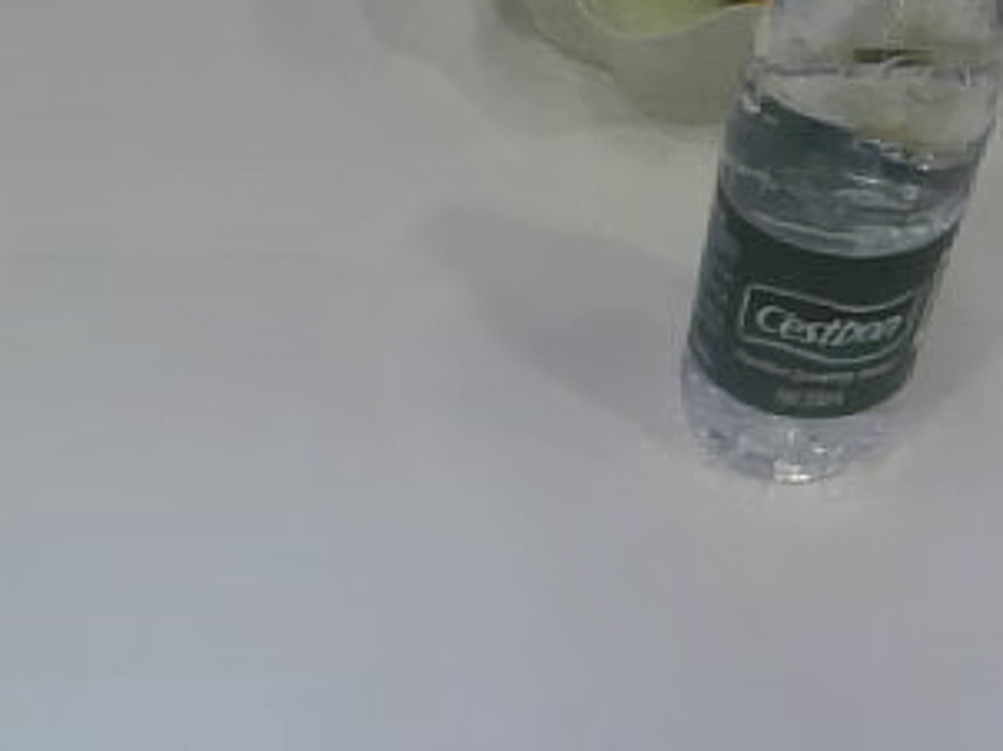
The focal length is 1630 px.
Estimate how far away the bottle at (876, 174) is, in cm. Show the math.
True size: about 5.6 cm
Endpoints: (730, 128), (964, 203)
Size in pixels = sqrt((964 - 730)^2 + (203 - 128)^2) = 246 px
Distance = focal length * true size / size in pixels = 1630 * 5.6 / 246 = 37.1 cm
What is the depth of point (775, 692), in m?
0.399
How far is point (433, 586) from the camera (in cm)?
42.6
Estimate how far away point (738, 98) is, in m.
0.395
